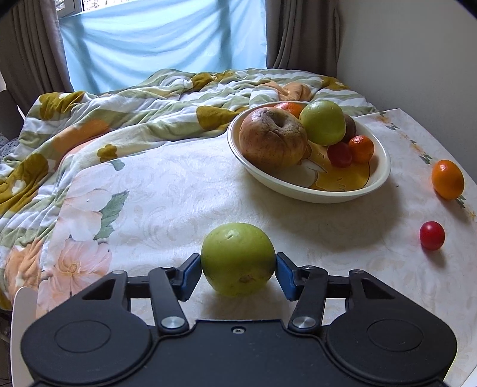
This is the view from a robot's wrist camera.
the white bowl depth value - 0.217 meters
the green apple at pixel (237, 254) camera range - 0.125 meters
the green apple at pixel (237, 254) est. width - 0.046 meters
